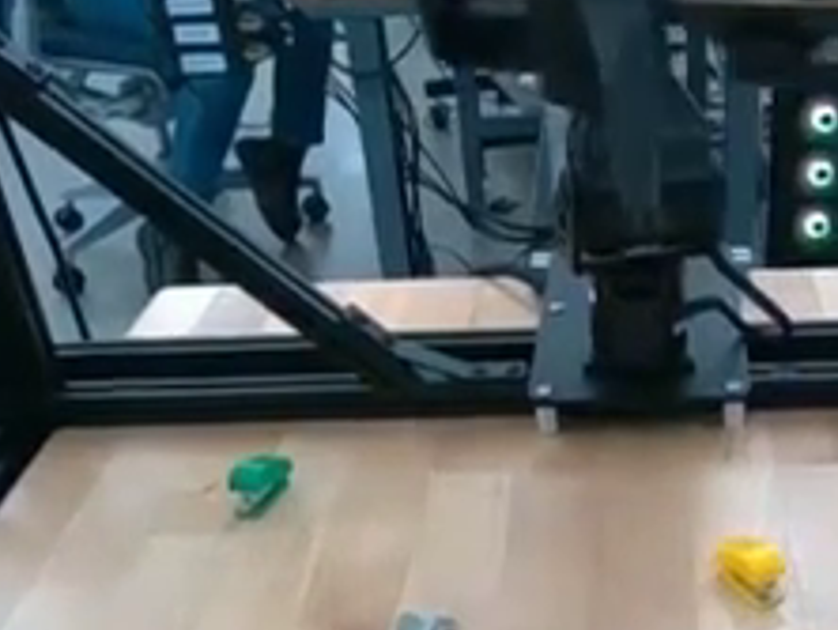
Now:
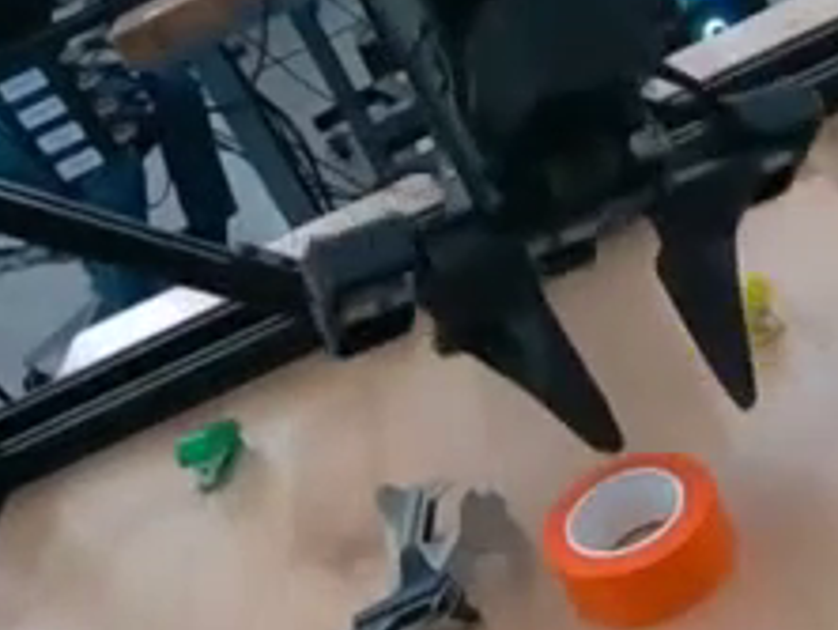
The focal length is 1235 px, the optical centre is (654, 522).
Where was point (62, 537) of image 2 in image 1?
[98, 499]
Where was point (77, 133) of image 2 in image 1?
[212, 36]
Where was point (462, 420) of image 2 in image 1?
[484, 562]
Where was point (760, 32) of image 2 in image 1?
out of view
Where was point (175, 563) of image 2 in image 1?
[193, 578]
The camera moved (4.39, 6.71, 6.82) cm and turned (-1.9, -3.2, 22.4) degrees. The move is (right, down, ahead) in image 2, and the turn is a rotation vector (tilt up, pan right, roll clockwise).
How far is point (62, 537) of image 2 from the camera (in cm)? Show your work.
In image 1: (98, 499)
Lens distortion: small
Without the rotation = (98, 499) rotated by (1.9, 3.2, -22.4) degrees = (203, 655)
Shift in x = 203 - 62 = 141 px
Pixels from centre = 203 - 654 = -451 px
Depth = (focal length * move right - pixels from centre * move ahead) / shift = (1235 * 4.39 - (-451) * 6.82) / 141 = (5421.65 - (-3075.82)) / 141 = 8497.47 / 141 = 60.3 cm
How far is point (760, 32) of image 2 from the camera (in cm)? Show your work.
In image 1: out of view, so can't triangulate
Estimated depth ≈ 75.2 cm
